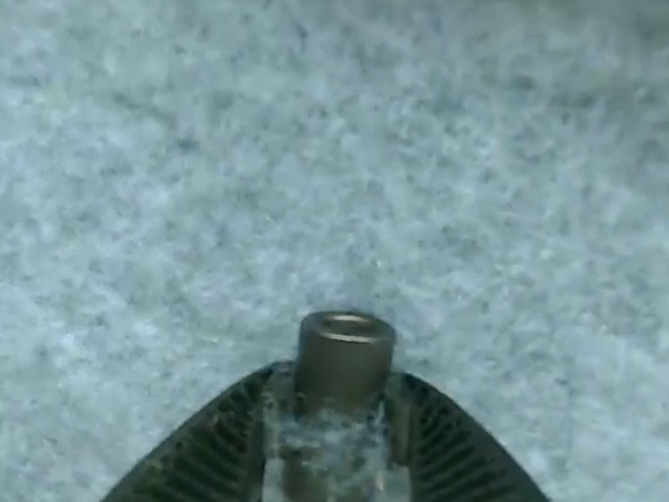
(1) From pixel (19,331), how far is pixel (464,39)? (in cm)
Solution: 11.4 cm
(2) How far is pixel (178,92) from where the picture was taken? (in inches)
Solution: 4.8 in
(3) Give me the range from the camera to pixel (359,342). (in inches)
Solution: 4.0 in
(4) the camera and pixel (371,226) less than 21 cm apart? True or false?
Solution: true
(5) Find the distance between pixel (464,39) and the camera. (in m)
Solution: 0.106 m
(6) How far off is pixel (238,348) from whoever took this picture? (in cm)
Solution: 12.7 cm
